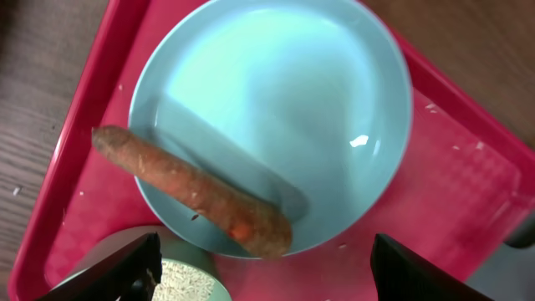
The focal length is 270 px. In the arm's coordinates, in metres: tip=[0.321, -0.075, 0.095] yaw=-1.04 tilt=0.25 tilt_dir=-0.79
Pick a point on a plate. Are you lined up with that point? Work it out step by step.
Plate: at (272, 99)
Going straight down, the gripper lands at: (230, 145)
Gap right in the picture ≈ 0.029 m
Gap up in the picture ≈ 0.030 m
Picture right, in the arm's axes = (cos(yaw), sin(yaw)) = (cos(-1.04), sin(-1.04)) = (0.506, -0.862)
Picture up, in the arm's axes = (-sin(yaw), cos(yaw)) = (0.862, 0.506)
Move = gap right × picture right + gap up × picture up = 0.029 × (0.506, -0.862) + 0.030 × (0.862, 0.506) = (0.041, -0.010) m
New position = tip + move = (0.321, -0.075) + (0.041, -0.010) = (0.362, -0.085) m
Distance to move = √(0.041² + (-0.010)²) = 0.042 m
Lined up (within 0.02 m)? 0.042 ≥ 0.02, so no
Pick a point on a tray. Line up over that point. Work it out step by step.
Tray: at (456, 201)
Going straight down, the gripper lands at: (230, 145)
Gap right in the picture ≈ 0.221 m
Gap up in the picture ≈ -0.079 m
Picture right, in the arm's axes = (cos(yaw), sin(yaw)) = (cos(-1.04), sin(-1.04)) = (0.506, -0.862)
Picture up, in the arm's axes = (-sin(yaw), cos(yaw)) = (0.862, 0.506)
Move = gap right × picture right + gap up × picture up = 0.221 × (0.506, -0.862) + (-0.079) × (0.862, 0.506) = (0.044, -0.230) m
New position = tip + move = (0.321, -0.075) + (0.044, -0.230) = (0.365, -0.305) m
Distance to move = √(0.044² + (-0.230)²) = 0.234 m
Lined up to begin with (within 0.02 m)? 0.234 ≥ 0.02, so no
